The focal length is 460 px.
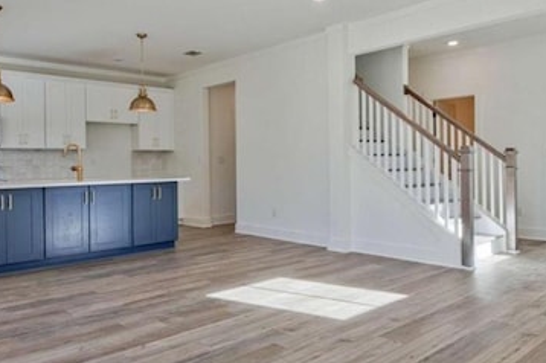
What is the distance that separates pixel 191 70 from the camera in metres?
8.32

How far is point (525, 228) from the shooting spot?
660 cm

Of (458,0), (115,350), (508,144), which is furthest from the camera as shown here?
(508,144)

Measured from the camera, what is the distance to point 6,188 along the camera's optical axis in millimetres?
4776

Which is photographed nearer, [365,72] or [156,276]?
[156,276]

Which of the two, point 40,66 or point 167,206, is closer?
point 167,206

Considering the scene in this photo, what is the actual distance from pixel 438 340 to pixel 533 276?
2090 millimetres

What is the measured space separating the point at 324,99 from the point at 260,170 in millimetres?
1629

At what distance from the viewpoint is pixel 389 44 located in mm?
5311

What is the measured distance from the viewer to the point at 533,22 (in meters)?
5.81

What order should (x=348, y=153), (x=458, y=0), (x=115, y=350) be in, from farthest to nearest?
(x=348, y=153) > (x=458, y=0) > (x=115, y=350)

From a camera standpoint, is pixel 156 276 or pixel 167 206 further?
pixel 167 206

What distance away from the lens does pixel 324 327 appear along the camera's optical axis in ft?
10.3

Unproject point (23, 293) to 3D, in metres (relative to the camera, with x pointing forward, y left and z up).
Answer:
(4.11, 2.15, -0.96)

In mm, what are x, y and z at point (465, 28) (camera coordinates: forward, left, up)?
(4617, -1968, 1562)

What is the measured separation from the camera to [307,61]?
6296 mm

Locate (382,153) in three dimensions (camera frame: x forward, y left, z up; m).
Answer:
(5.83, -1.39, 0.36)

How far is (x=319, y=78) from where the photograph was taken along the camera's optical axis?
6.14 m

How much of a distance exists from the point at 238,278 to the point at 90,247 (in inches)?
76.8

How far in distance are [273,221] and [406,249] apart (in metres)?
2.28

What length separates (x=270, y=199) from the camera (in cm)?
695

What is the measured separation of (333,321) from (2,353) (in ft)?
6.76

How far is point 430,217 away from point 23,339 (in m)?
3.87
